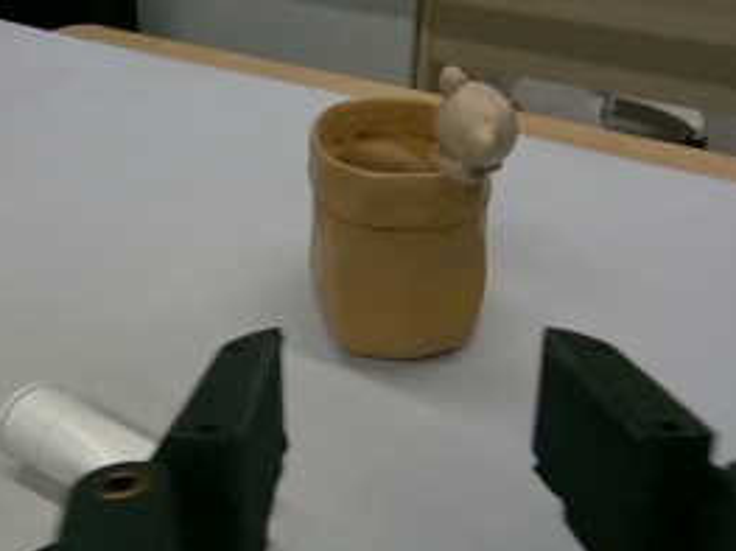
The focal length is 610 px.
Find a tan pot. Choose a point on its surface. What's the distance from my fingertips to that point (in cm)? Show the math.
Where the fingertips would meet: at (408, 370), depth ~ 11.2 cm
Tan pot: at (395, 216), depth ~ 20.2 cm
Forward = object depth - fingertip depth = 20.2 - 11.2 = 9.0 cm
Right of the fingertips ~ 0.3 cm
Down from the fingertips ~ -4.6 cm
Distance = sqrt(forward**2 + right**2 + down**2) = sqrt(9.0**2 + 0.3**2 + (-4.6)**2) = 10.1 cm
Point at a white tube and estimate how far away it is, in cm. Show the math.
Location: (54, 432)
Edges: (51, 475), (90, 407)
Size in the image = sqrt((90 - 51)**2 + (475 - 407)**2) = 78 px
Actual size ~ 2.3 cm
Distance = focal length * actual size / size in the image = 610 * 2.3 / 78 = 18.0 cm
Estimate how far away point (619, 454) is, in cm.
7.5
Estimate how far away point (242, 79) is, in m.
0.486
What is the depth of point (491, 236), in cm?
31.5
